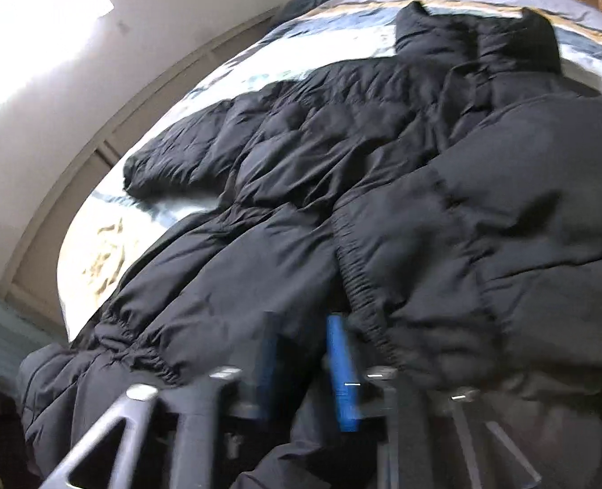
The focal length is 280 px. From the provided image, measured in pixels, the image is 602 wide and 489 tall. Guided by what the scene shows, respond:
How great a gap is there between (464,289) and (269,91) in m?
0.383

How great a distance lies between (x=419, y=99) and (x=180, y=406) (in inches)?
12.79

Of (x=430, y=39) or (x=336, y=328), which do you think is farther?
(x=430, y=39)

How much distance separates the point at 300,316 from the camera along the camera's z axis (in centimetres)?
13.4

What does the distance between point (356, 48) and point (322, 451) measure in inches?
26.22

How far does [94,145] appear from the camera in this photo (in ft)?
3.061

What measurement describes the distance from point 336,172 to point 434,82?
0.632 ft

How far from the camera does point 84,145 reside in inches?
35.16

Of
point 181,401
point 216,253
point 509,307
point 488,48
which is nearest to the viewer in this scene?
point 181,401

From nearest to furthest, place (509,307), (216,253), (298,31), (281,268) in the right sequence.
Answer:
1. (509,307)
2. (281,268)
3. (216,253)
4. (298,31)

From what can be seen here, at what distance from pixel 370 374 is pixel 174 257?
0.618 ft

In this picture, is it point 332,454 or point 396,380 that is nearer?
point 396,380

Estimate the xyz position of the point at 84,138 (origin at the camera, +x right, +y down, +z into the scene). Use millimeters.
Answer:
(-969, -479, 883)

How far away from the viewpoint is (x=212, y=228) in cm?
22.1

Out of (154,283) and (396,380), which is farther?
(154,283)

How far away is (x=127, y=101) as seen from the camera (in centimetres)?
98.8

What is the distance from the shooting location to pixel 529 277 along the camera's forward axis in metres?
0.084

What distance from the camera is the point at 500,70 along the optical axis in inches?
8.80

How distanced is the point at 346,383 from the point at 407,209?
0.319 feet

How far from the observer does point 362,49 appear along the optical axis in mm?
473

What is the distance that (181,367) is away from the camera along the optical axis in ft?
0.458

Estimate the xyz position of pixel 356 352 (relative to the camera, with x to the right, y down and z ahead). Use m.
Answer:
(0.018, 0.035, 0.083)

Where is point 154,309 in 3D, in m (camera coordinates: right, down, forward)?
(-0.112, 0.049, 0.186)
